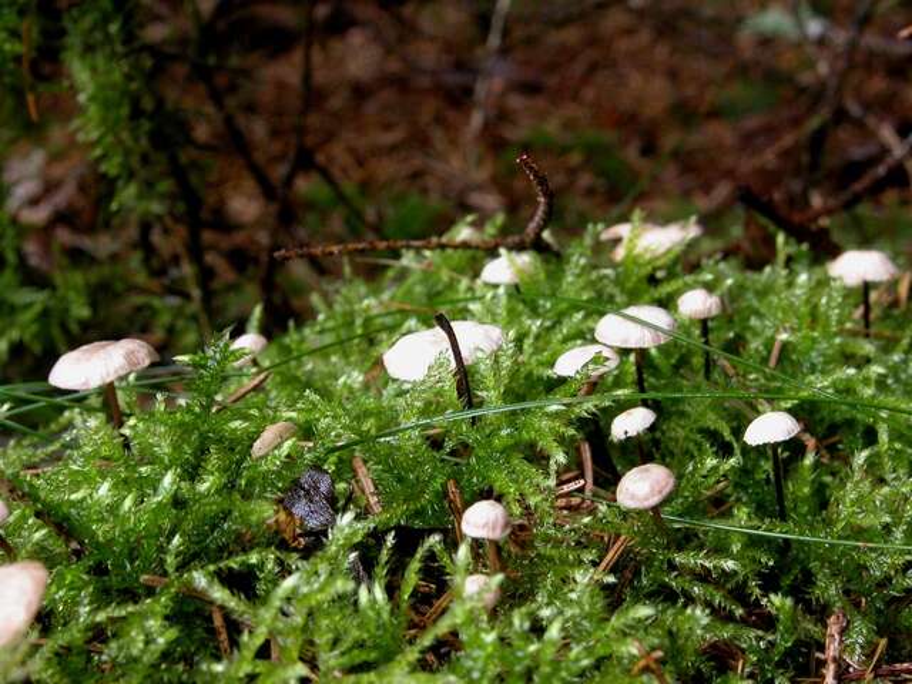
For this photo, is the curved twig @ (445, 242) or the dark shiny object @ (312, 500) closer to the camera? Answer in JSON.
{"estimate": "dark shiny object"}

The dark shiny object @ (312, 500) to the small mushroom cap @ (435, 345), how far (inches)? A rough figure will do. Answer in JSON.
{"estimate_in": 1}

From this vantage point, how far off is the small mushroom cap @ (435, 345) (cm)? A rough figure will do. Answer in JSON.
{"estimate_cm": 13}

